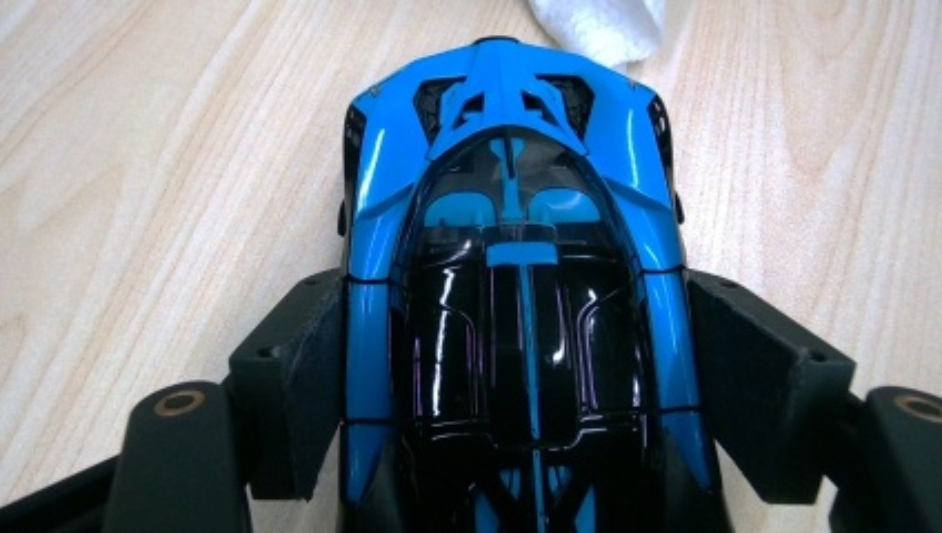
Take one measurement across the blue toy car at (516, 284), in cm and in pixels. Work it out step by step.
Real size ~ 5.6 cm
Endpoints: (345, 286), (683, 284)
Size in the image = sqrt((683 - 345)**2 + (286 - 284)**2) = 338 px
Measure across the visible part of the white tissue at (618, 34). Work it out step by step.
Real size ~ 3.1 cm
Endpoints: (549, 34), (660, 34)
Size in the image = 660 - 549 = 111 px
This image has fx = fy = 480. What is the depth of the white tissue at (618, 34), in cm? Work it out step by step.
Distance = focal length * real size / size in the image = 480 * 3.1 / 111 = 13.4 cm
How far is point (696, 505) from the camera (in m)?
0.066
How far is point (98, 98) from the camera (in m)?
0.131
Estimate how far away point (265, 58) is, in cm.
13.4
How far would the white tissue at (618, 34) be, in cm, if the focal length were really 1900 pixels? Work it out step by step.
Distance = focal length * real size / size in the image = 1900 * 3.1 / 111 = 53.1 cm
